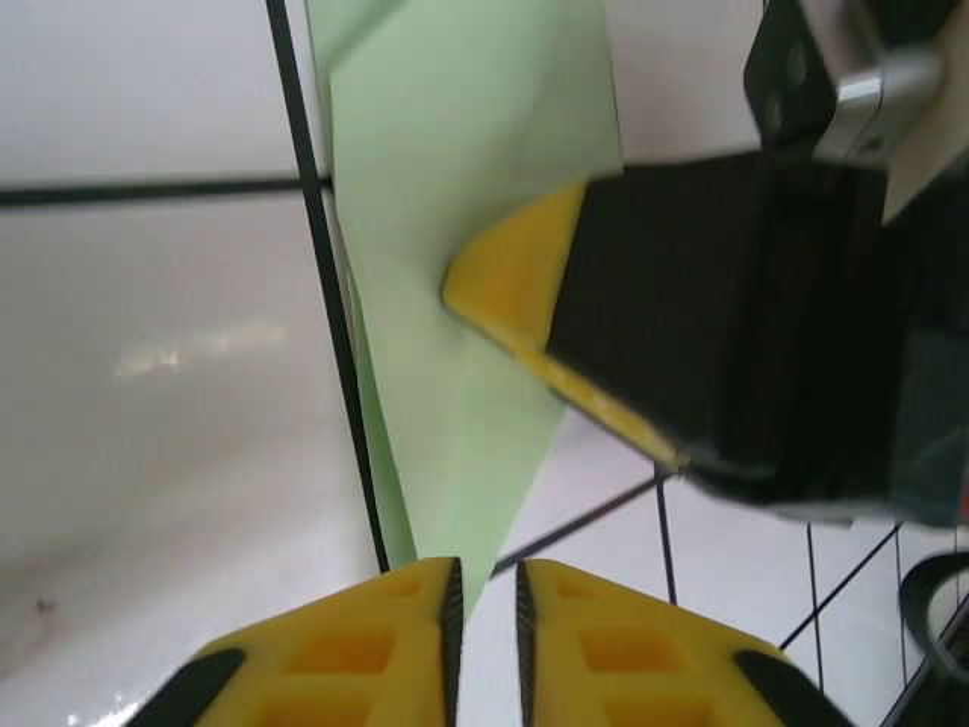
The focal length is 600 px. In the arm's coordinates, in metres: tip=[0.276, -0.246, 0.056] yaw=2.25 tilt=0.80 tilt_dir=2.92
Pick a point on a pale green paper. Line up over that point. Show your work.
Pale green paper: at (473, 106)
Where the gripper would land: (351, 522)
Error right in the image ≈ 0.031 m
Error up in the image ≈ 0.099 m
Image right, in the arm's axes = (cos(yaw), sin(yaw)) = (cos(2.25), sin(2.25)) = (-0.628, 0.778)
Image up, in the arm's axes = (-sin(yaw), cos(yaw)) = (-0.778, -0.628)
Move = error right * image right + error up * image up = 0.031 * (-0.628, 0.778) + 0.099 * (-0.778, -0.628) = (-0.096, -0.038) m
Goal = tip + move = (0.276, -0.246) + (-0.096, -0.038) = (0.180, -0.284) m
Distance to move = sqrt((-0.096)^2 + (-0.038)^2) = 0.103 m
Lined up before moving (within 0.02 m)? 0.103 >= 0.02, so no
